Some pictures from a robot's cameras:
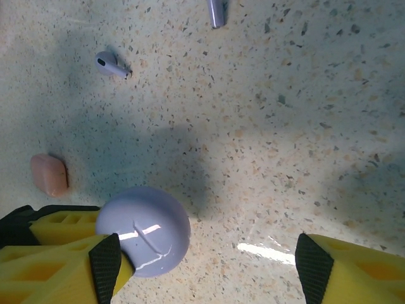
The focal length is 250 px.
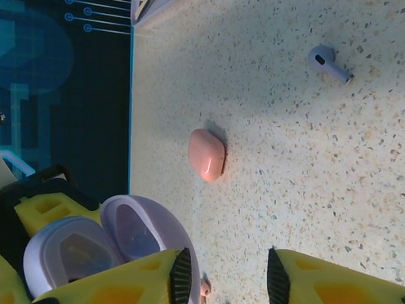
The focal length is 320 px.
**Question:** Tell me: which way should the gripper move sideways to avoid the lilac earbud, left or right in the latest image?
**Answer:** left

